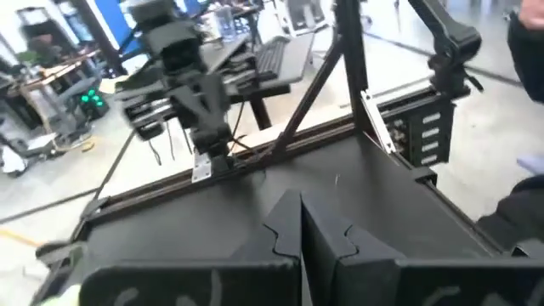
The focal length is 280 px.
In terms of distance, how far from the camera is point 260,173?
0.672m

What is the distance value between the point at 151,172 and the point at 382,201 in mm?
631

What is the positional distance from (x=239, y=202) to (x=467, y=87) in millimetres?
614

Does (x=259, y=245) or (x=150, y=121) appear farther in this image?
(x=150, y=121)

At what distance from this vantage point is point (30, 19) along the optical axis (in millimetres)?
4195

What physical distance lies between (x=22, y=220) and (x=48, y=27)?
345.6cm

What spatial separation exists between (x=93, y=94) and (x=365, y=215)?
542.5 centimetres

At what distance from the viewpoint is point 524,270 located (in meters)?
0.035

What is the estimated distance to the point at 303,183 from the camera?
599 millimetres

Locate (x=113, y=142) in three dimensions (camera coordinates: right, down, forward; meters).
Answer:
(-2.078, -0.169, 3.532)

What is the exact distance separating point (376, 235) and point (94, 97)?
5420mm

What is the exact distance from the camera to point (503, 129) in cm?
169.8

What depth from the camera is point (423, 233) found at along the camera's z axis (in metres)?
0.426

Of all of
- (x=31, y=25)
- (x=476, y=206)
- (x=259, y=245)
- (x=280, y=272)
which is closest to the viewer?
(x=280, y=272)

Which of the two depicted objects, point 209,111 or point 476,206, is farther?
point 476,206

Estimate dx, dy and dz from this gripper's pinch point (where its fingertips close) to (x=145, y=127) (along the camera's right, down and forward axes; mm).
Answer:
(-174, -55, 241)

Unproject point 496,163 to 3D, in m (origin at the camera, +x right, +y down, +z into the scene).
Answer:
(1.229, 0.045, 1.503)

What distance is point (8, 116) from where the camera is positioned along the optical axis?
3794 mm

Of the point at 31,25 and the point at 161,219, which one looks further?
the point at 31,25

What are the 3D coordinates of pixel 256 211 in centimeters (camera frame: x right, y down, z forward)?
(-3.7, 11.6, 57.2)

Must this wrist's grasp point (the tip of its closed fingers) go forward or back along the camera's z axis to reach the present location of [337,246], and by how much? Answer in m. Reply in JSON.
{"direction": "back", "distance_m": 0.046}

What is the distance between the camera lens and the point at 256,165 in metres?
0.696

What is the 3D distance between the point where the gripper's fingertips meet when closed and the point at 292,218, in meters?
0.032

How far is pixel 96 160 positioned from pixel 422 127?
354.6 cm

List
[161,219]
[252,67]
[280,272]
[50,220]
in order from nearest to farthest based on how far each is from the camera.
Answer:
1. [280,272]
2. [161,219]
3. [252,67]
4. [50,220]

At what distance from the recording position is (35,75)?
4.043m

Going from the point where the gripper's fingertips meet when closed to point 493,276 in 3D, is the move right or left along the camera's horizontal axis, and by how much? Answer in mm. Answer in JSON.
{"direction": "right", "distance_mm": 18}
